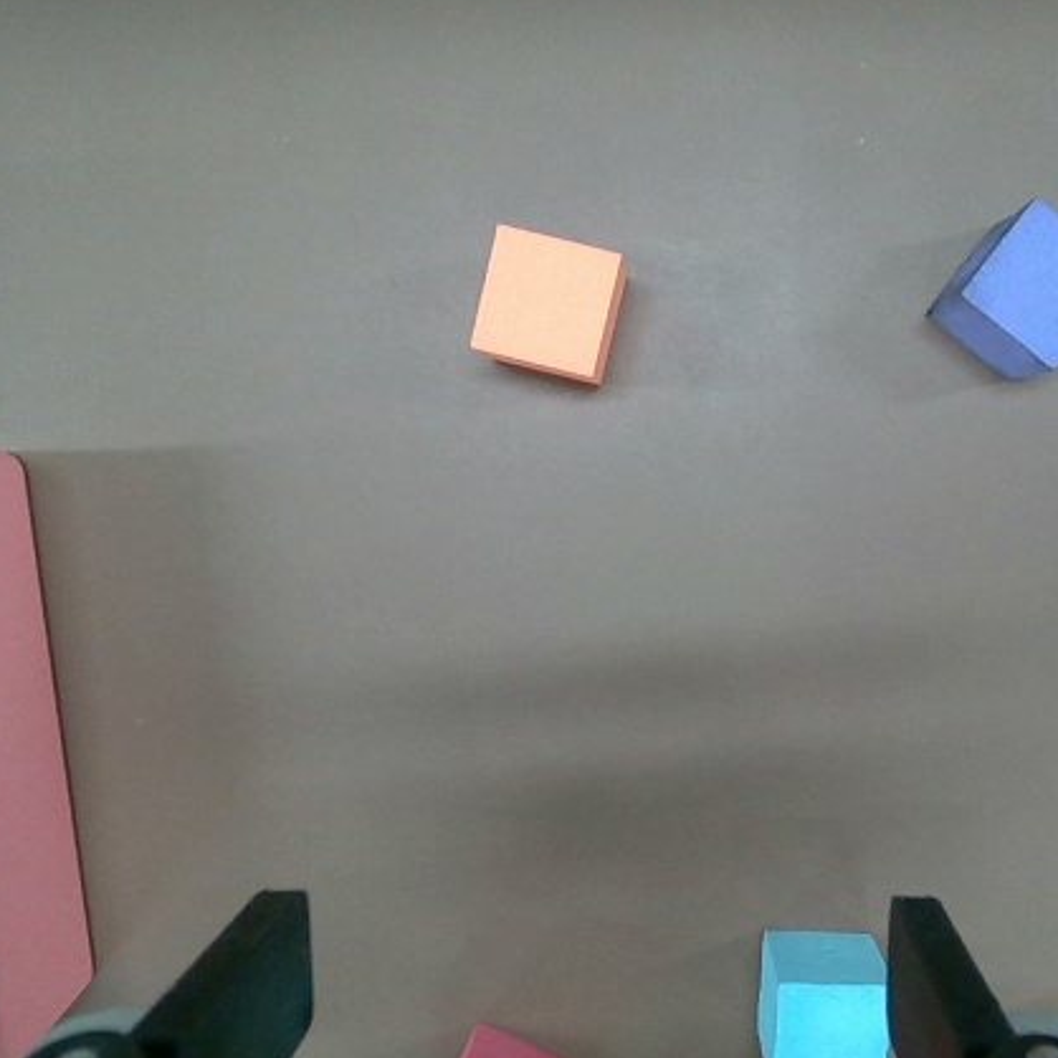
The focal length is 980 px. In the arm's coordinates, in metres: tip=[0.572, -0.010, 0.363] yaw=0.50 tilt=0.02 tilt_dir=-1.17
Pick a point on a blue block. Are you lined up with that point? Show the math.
Blue block: pixel (1039, 282)
Going straight down, the gripper lands at: (649, 588)
Offset right in the picture ≈ 0.187 m
Offset up in the picture ≈ 0.148 m
Picture right, in the arm's axes = (cos(yaw), sin(yaw)) = (cos(0.50), sin(0.50)) = (0.878, 0.479)
Picture up, in the arm's axes = (-sin(yaw), cos(yaw)) = (-0.479, 0.878)
Move = offset right · picture right + offset up · picture up = 0.187 · (0.878, 0.479) + 0.148 · (-0.479, 0.878) = (0.093, 0.220) m
Goal = tip + move = (0.572, -0.010) + (0.093, 0.220) = (0.665, 0.210) m
Distance to move = √(0.093² + 0.220²) = 0.239 m
Lined up (within 0.02 m)? 0.239 ≥ 0.02, so no
